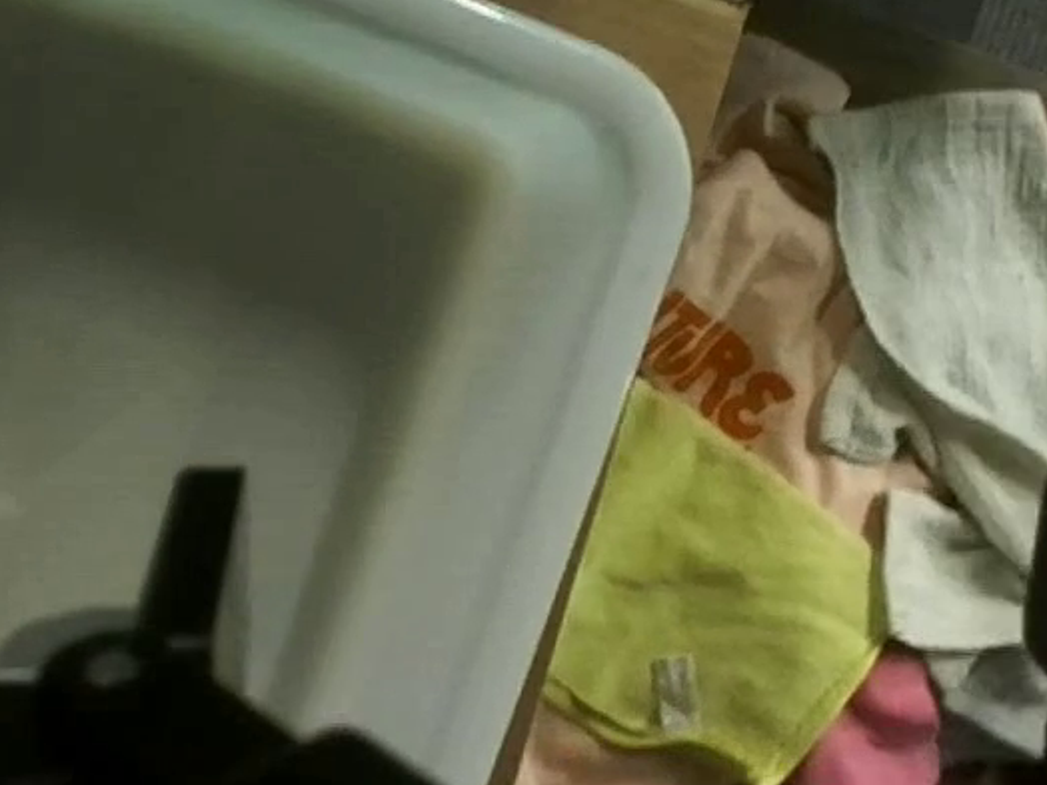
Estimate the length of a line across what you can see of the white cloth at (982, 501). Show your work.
Physical span ~ 35.6 cm
Opposite edges: (927, 98), (1017, 747)
Apparent span = sqrt((1017 - 927)**2 + (747 - 98)**2) = 655 px
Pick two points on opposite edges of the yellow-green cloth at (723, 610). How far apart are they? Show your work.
Physical span ~ 14.4 cm
Opposite edges: (680, 743), (770, 470)
Apparent span = sqrt((770 - 680)**2 + (743 - 470)**2) = 287 px
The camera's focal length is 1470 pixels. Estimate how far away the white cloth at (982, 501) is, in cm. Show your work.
Depth = focal length * physical span / apparent span = 1470 * 35.6 / 655 = 79.9 cm
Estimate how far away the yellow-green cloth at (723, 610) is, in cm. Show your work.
Depth = focal length * physical span / apparent span = 1470 * 14.4 / 287 = 73.8 cm
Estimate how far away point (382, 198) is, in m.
0.440
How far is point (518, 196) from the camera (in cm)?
42.4
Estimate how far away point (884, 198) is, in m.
0.754
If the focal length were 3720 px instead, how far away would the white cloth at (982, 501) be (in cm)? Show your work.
Depth = focal length * physical span / apparent span = 3720 * 35.6 / 655 = 202.2 cm
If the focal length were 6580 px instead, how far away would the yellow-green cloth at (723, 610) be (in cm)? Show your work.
Depth = focal length * physical span / apparent span = 6580 * 14.4 / 287 = 330.1 cm
